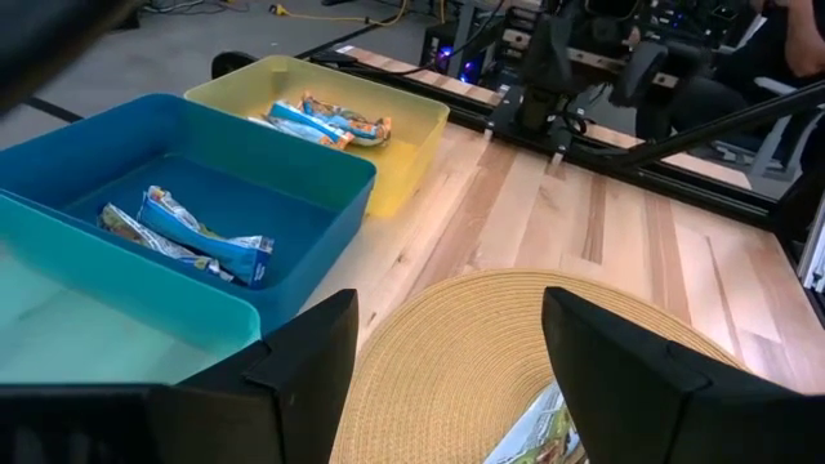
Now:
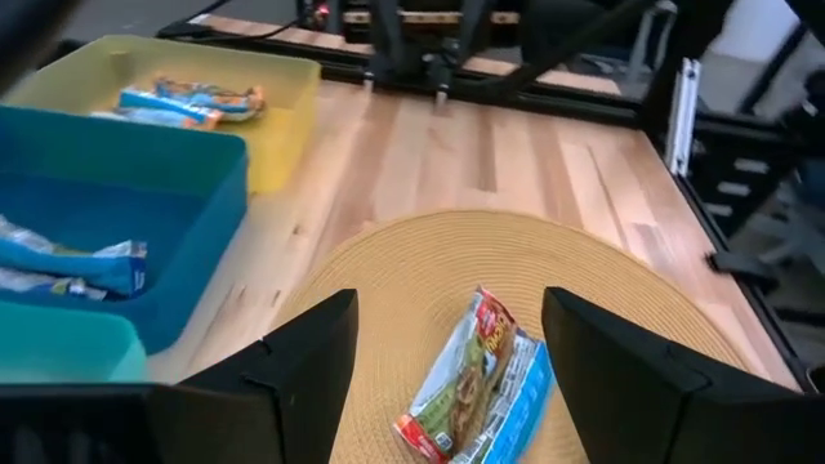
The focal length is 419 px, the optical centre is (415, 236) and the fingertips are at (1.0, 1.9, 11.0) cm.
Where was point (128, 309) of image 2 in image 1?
[255, 299]
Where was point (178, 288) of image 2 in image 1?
[294, 289]
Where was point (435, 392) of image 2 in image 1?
[513, 455]
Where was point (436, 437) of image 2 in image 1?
out of view
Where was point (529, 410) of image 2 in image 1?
out of view
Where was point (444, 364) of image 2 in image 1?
[524, 427]
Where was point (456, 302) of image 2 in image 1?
[546, 367]
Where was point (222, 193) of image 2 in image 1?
[348, 211]
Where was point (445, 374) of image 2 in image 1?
[524, 438]
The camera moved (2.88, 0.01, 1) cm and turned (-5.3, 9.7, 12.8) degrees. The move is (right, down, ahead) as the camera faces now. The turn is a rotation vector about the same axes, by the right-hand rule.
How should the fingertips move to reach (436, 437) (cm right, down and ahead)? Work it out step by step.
Match in image 1: out of view, so can't triangulate
Depth ≈ 24.5 cm
Right of the camera = (x - centre x) · depth / focal length = (436 - 415) · 24.5 / 419 = 1.2 cm
Down from the camera = (y - centre y) · depth / focal length = (437 - 236) · 24.5 / 419 = 11.8 cm
From the fingertips = (right, down, depth) - fingertips = (1.2, 11.8, 24.5) - (1.0, 1.9, 11.0) = (0.2, 9.9, 13.5) cm
Between the fingers? no
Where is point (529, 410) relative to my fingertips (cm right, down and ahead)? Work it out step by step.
Match in image 1: out of view, so can't triangulate
Depth ≈ 26.0 cm
Right of the camera = (x - centre x) · depth / focal length = (529 - 415) · 26.0 / 419 = 7.1 cm
Down from the camera = (y - centre y) · depth / focal length = (410 - 236) · 26.0 / 419 = 10.8 cm
From the fingertips = (right, down, depth) - fingertips = (7.1, 10.8, 26.0) - (1.0, 1.9, 11.0) = (6.1, 8.9, 15.0) cm
Between the fingers? no
